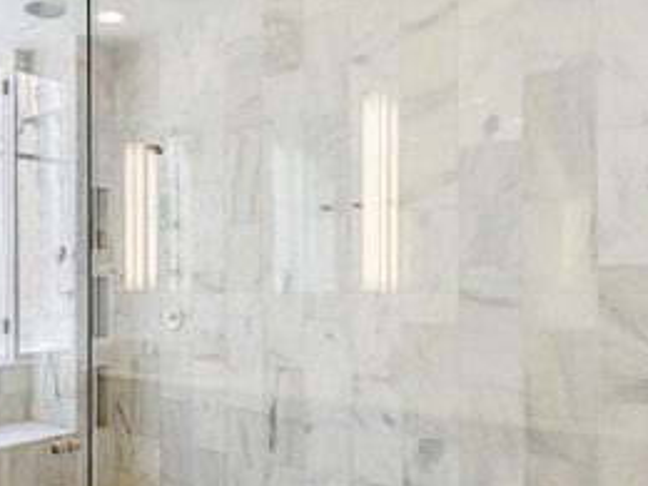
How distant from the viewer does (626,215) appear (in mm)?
2469

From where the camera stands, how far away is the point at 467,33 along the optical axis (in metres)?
2.72

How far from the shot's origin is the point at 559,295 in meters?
2.55

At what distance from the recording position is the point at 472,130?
2719mm

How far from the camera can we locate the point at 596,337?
8.16ft

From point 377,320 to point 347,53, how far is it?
1.08 meters

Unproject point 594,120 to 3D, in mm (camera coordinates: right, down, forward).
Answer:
(815, -377, 2528)

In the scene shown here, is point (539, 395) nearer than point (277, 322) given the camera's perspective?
Yes

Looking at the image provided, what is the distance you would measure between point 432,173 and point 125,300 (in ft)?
4.08

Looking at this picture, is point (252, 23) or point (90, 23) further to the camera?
point (252, 23)

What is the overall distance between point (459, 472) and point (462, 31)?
5.16ft

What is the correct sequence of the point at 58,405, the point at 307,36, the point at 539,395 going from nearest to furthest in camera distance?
the point at 58,405
the point at 539,395
the point at 307,36

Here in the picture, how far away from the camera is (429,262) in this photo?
2803mm

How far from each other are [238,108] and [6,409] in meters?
1.68

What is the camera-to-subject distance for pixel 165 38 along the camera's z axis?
9.75ft

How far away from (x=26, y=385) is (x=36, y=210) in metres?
0.58

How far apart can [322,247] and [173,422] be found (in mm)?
980

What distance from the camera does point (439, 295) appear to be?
2766mm

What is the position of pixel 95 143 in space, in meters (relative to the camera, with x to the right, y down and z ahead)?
(-0.79, -0.35, 2.34)

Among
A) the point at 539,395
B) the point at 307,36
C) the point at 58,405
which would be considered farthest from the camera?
the point at 307,36

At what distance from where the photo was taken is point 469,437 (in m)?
2.65

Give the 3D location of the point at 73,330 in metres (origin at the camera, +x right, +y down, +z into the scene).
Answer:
(-0.81, 0.28, 2.14)
